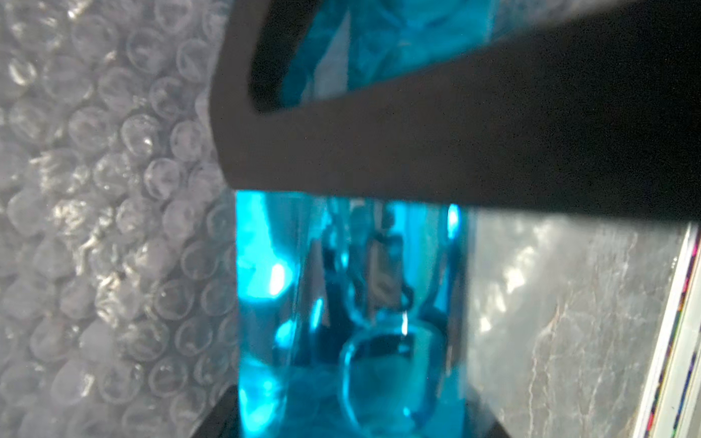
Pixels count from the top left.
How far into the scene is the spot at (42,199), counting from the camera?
7.8 centimeters or so.
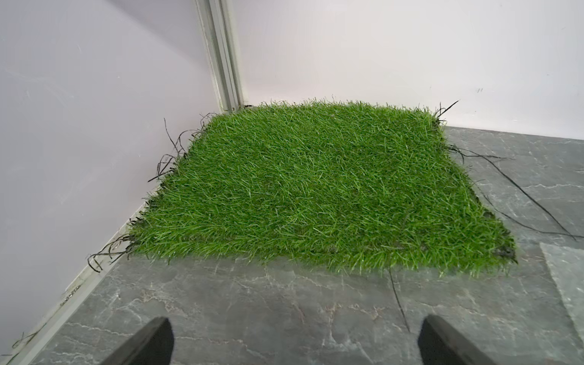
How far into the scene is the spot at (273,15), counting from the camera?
38.5 centimeters or so.
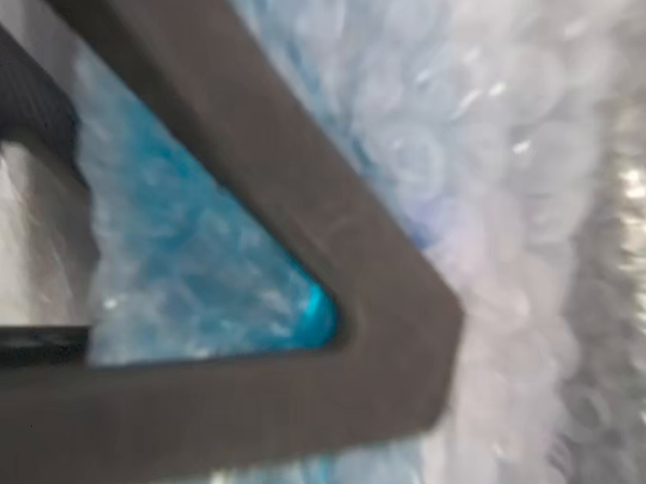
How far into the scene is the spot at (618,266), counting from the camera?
11.3 centimeters or so.
